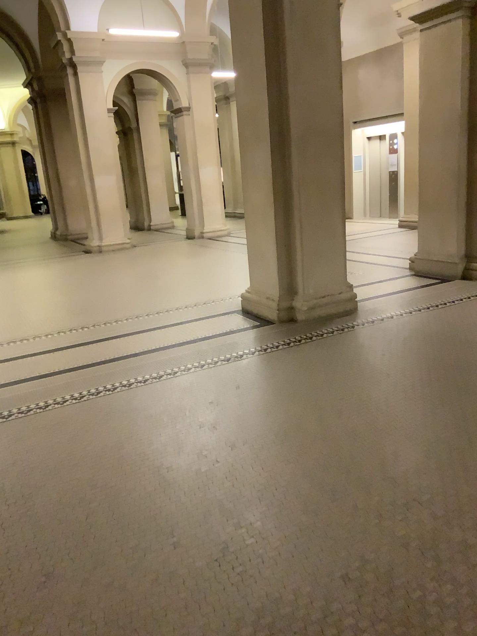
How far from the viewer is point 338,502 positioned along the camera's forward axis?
96.1 inches

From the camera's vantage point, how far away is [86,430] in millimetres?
3369

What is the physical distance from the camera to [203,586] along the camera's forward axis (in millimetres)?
2014

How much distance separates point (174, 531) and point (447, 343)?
2.90 meters

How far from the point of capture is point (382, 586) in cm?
194

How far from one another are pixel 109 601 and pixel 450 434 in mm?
1957

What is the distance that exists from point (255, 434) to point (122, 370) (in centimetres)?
168

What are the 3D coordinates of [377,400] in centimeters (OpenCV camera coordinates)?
(91, 58, 344)

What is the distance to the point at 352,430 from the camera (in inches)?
122

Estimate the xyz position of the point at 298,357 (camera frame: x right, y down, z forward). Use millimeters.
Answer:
(500, 385, 4355)

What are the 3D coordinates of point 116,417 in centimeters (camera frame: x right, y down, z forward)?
(-80, 71, 352)

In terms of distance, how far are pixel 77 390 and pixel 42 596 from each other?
2118 millimetres

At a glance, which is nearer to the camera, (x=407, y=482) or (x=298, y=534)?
(x=298, y=534)

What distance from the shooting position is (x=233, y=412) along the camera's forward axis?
345 cm

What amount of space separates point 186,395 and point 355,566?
197 centimetres

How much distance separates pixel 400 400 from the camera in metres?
3.41

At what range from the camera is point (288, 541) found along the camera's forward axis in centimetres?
221

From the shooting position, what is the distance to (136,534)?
234cm

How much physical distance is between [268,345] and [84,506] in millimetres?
2484
